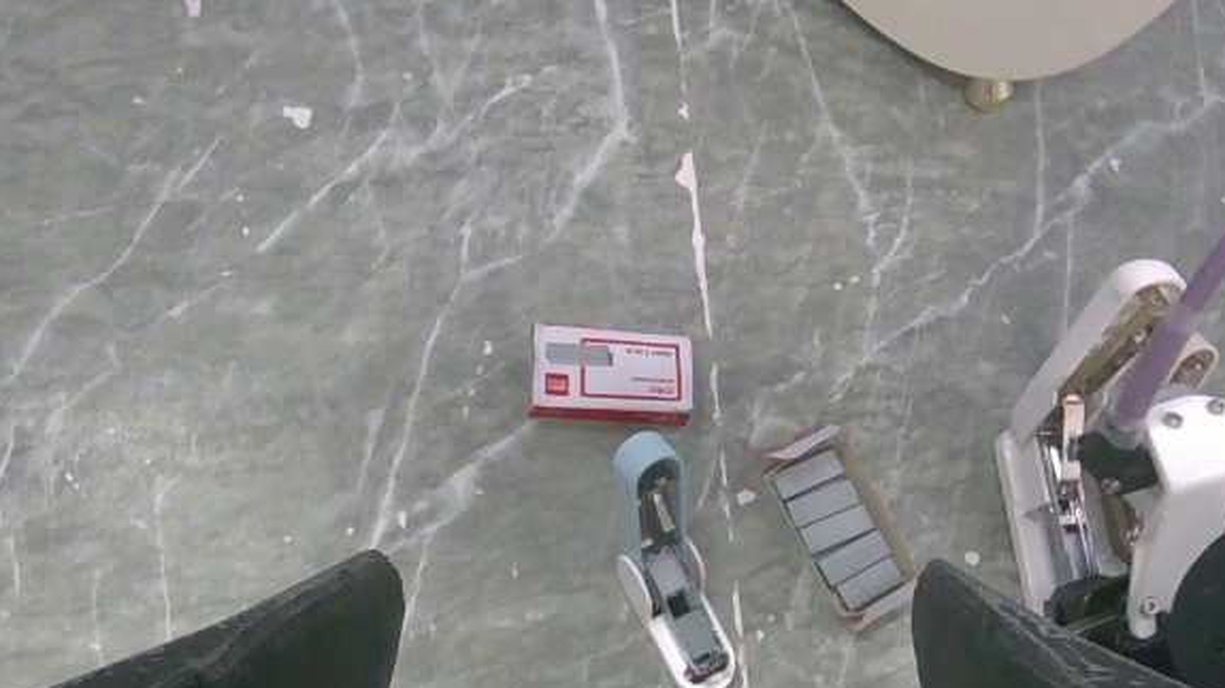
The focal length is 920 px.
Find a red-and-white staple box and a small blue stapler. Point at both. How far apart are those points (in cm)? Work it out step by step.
Red-and-white staple box: pixel (612, 371), depth ≈ 39.1 cm
Small blue stapler: pixel (674, 586), depth ≈ 36.8 cm
Difference across the image ≈ 9.2 cm
Depth difference = 39.1 - 36.8 = 2.3 cm
Straight-line distance = √(difference across the image² + depth difference²) = √(9.2² + 2.3²) = 9.5 cm
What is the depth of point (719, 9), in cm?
48.6
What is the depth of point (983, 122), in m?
0.51
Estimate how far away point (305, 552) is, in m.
0.35
